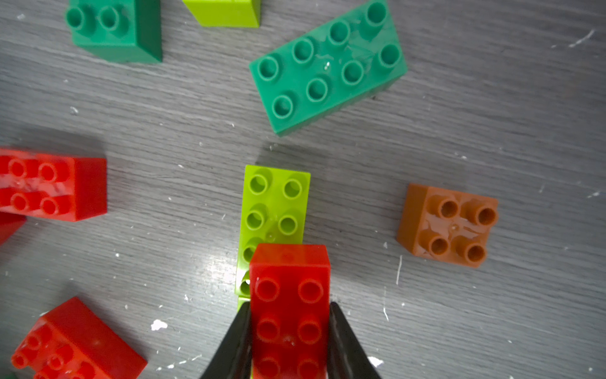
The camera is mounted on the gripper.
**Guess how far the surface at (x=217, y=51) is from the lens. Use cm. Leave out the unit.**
11.4

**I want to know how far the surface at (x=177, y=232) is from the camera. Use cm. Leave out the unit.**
12.9

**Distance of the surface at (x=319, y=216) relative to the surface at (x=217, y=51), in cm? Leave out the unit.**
10.0

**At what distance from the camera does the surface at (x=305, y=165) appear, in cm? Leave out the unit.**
11.8

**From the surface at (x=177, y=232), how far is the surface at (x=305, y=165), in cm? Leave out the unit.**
8.6

